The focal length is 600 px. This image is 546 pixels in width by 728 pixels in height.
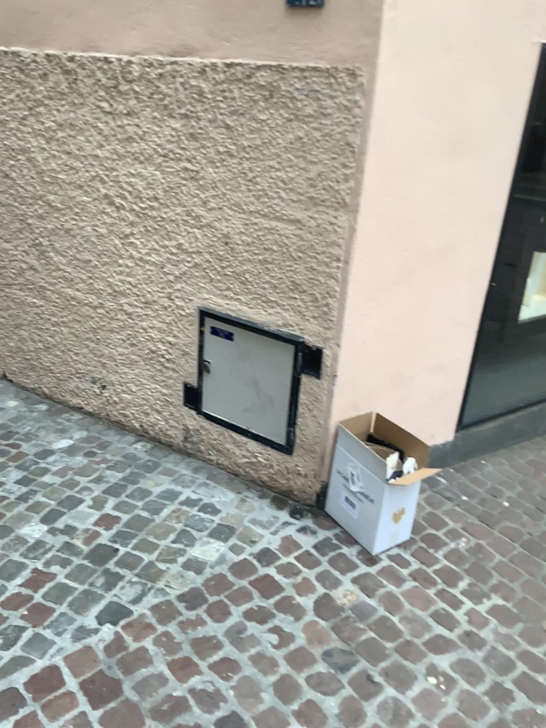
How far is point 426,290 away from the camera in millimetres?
2350

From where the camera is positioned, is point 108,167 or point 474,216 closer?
point 474,216

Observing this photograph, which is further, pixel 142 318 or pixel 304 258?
pixel 142 318

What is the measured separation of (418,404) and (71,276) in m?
1.80

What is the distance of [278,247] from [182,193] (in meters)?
0.51

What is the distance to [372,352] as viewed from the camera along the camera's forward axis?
8.00 ft

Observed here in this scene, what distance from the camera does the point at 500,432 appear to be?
3.35 metres

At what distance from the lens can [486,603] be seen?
2170mm

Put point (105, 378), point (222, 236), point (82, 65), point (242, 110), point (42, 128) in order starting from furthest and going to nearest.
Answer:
point (105, 378) → point (42, 128) → point (82, 65) → point (222, 236) → point (242, 110)

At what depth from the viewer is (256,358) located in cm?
251

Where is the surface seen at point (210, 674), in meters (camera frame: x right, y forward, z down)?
(-0.18, 1.79, 0.94)

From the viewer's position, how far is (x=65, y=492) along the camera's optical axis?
2.61 m

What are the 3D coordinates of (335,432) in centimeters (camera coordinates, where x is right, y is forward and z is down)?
(26, 244, 31)

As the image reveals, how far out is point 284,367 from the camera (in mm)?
2447

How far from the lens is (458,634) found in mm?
2020

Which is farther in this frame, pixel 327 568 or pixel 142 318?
pixel 142 318

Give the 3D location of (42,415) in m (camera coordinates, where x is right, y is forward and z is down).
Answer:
(-1.26, 3.30, 0.32)

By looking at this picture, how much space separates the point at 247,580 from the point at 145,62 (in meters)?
2.03

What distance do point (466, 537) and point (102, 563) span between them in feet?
4.78

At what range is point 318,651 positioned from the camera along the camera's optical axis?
1894 millimetres

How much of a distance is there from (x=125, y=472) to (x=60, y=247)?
46.0 inches

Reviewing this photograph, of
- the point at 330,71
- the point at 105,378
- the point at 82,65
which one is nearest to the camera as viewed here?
the point at 330,71

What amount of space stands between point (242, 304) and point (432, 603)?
1334 millimetres
